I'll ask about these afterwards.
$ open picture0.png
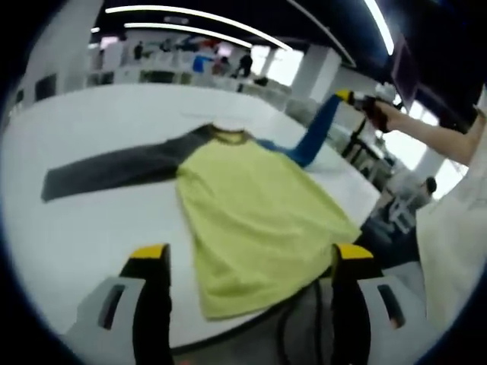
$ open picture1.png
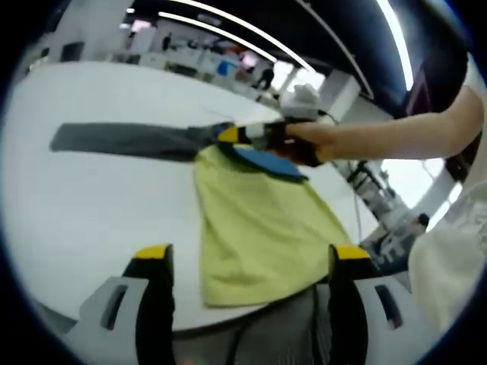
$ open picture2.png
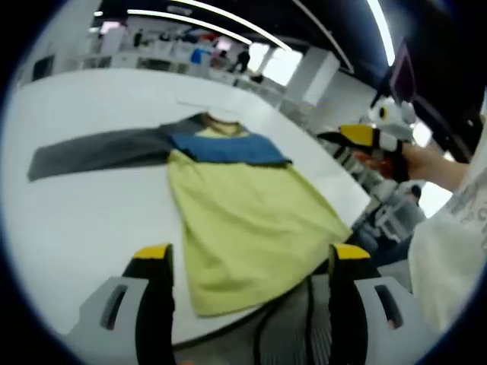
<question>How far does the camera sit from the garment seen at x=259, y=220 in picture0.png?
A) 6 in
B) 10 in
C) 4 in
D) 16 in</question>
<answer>B</answer>
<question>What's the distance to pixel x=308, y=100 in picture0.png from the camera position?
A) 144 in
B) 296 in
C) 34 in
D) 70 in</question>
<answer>A</answer>
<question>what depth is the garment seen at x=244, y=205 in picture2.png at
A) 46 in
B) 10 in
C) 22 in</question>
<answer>B</answer>
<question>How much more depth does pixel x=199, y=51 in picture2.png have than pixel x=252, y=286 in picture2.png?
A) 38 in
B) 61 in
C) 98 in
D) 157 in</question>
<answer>B</answer>
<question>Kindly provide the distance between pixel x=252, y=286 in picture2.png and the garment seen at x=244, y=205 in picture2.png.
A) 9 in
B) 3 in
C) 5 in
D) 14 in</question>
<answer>C</answer>
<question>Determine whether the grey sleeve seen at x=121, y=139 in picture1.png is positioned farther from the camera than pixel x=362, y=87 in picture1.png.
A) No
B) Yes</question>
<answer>A</answer>
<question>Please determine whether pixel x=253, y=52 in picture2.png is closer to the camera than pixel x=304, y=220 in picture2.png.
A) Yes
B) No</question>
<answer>B</answer>
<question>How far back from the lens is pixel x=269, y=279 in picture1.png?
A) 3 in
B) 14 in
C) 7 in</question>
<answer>C</answer>
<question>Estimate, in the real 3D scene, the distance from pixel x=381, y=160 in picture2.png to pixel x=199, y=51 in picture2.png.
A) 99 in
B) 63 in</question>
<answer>A</answer>
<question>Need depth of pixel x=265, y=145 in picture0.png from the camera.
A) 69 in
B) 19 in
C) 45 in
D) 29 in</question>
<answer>B</answer>
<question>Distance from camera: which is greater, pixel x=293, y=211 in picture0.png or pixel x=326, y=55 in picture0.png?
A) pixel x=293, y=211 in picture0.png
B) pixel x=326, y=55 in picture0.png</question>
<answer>B</answer>
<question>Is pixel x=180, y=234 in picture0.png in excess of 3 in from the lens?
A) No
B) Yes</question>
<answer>B</answer>
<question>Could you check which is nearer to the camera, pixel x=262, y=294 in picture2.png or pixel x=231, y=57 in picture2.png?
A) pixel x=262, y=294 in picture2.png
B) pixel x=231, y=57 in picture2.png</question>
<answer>A</answer>
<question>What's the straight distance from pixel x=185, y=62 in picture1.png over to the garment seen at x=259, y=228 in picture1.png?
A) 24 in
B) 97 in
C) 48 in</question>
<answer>B</answer>
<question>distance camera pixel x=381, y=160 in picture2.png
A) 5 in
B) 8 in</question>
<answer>B</answer>
